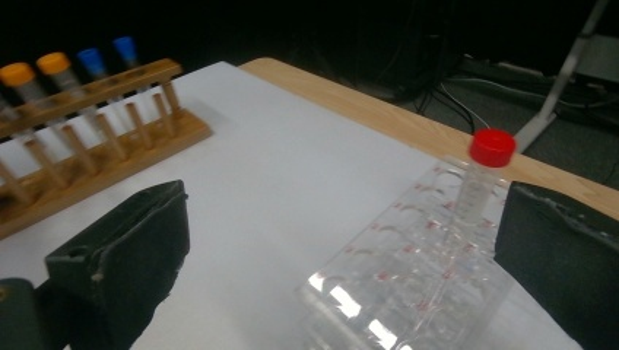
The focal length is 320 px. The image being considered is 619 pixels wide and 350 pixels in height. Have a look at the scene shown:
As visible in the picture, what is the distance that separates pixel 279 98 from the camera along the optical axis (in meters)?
0.471

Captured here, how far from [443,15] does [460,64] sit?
0.600m

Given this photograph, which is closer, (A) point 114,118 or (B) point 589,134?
(A) point 114,118

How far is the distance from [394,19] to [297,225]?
4.271 ft

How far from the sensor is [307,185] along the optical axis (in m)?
0.328

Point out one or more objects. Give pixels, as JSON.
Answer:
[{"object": "clear rack", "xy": [409, 282]}]

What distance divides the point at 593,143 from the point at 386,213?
1.608 metres

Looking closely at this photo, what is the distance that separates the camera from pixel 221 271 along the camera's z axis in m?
0.259

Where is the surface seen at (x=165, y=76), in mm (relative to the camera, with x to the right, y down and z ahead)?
(-165, -113, 365)

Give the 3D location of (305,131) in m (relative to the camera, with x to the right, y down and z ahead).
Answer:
(-0.004, -0.054, 0.402)

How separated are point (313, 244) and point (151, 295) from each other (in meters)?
0.209

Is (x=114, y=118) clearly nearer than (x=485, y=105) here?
Yes

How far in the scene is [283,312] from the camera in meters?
0.230

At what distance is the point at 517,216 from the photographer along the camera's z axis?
8.0cm

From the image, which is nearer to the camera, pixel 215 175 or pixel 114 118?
pixel 215 175

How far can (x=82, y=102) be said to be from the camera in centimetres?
31.8

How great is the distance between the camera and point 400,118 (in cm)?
44.8

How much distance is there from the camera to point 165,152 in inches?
14.59
